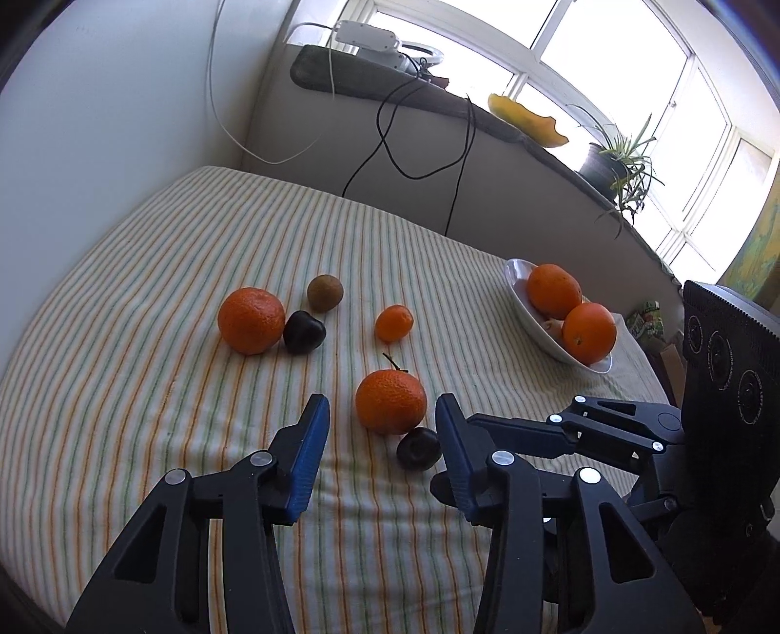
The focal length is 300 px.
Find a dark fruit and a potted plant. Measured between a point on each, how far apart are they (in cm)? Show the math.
Dark fruit: pixel (304, 333), depth ≈ 16.9 cm
Potted plant: pixel (618, 168), depth ≈ 43.3 cm
Difference across the image ≈ 65.1 cm
Depth difference = 43.3 - 16.9 = 26.4 cm
Straight-line distance = sqrt(difference across the image^2 + depth difference^2) = sqrt(65.1^2 + 26.4^2) = 70.2 cm
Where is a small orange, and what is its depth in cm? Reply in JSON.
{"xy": [250, 318], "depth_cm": 14.5}
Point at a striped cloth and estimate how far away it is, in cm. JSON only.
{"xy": [134, 302], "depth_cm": 14.3}
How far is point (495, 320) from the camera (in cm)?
28.5
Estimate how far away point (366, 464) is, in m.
0.141
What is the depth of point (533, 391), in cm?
23.3
